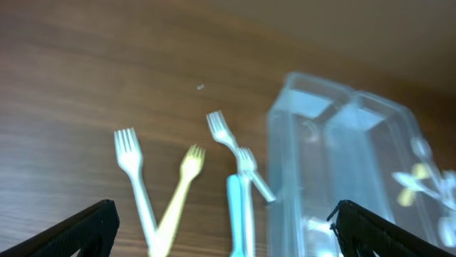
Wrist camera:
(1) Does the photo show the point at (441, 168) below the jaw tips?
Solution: No.
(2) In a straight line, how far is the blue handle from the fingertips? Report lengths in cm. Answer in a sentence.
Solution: The distance from the fingertips to the blue handle is 25.2cm.
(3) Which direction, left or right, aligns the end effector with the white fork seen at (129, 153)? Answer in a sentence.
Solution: To grasp the white fork seen at (129, 153), the jaws have to slide left.
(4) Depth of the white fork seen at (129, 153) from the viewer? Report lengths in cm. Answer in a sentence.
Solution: The camera sees the white fork seen at (129, 153) at a depth of 31.4cm.
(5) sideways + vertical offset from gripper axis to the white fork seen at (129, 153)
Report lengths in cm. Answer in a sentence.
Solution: It's 13.5cm to the left and 9.5cm down in the gripper's frame.
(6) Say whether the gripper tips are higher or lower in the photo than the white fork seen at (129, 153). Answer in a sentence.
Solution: In the photo, the gripper tips appear lower than the white fork seen at (129, 153).
